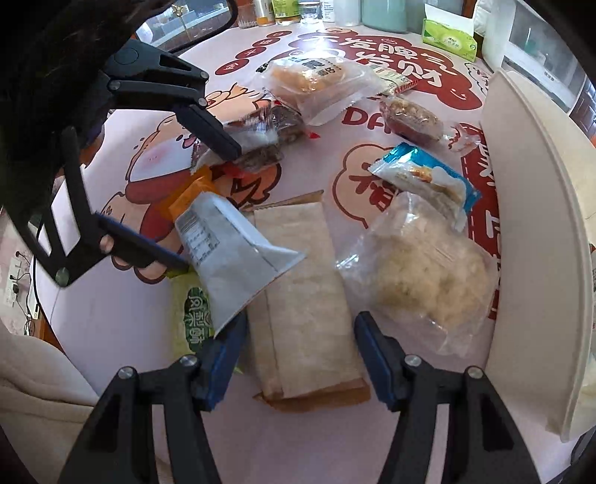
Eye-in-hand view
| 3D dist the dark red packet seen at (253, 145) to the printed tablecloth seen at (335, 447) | 209 mm |
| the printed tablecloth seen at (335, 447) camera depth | 98 mm |
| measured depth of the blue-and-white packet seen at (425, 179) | 122 mm |
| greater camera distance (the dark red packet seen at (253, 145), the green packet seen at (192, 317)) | The dark red packet |
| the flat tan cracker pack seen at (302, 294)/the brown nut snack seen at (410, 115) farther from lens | The brown nut snack |
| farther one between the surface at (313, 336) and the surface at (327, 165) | The surface at (327, 165) |
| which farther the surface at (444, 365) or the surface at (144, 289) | The surface at (144, 289) |
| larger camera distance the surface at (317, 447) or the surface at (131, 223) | The surface at (131, 223) |
